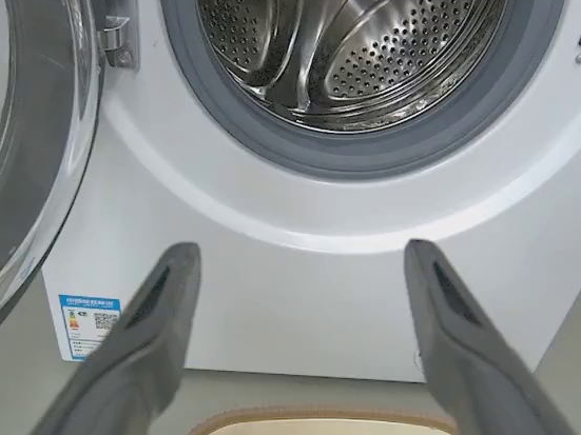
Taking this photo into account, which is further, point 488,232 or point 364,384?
point 364,384

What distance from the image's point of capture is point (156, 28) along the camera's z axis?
44.5 centimetres

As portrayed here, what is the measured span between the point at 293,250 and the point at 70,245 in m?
0.232

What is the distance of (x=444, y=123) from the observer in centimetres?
49.1

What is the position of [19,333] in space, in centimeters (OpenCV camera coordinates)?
(-37.6, 16.2, 72.1)

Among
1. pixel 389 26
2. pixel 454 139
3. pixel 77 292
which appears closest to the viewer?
pixel 454 139

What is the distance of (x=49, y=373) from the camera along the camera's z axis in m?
0.664

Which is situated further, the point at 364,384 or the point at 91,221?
the point at 364,384

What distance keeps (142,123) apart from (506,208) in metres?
0.366

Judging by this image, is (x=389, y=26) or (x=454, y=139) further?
(x=389, y=26)

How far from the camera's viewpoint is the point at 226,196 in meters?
0.531

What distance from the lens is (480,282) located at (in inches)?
22.19

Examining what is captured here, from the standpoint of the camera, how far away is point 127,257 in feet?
1.813

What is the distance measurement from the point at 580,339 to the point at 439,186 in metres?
0.487

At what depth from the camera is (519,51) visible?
0.447 metres

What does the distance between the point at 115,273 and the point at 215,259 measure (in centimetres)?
11.2

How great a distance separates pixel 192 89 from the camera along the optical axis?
18.80 inches

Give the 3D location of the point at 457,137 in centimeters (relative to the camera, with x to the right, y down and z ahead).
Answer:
(16.0, -7.7, 49.2)

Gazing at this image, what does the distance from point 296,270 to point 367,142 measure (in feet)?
0.513

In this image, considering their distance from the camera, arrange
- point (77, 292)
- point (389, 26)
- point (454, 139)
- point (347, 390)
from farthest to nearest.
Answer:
1. point (389, 26)
2. point (347, 390)
3. point (77, 292)
4. point (454, 139)

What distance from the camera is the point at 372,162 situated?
511mm

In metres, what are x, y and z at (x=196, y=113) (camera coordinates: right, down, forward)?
(-0.088, -0.096, 0.487)

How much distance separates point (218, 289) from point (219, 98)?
0.212m
